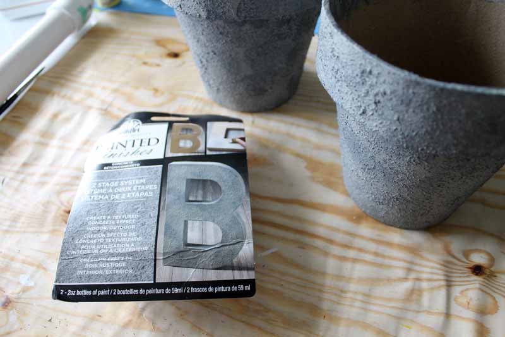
Please report the distance between the lens and the paint package seen at column 160, row 214.
437 millimetres
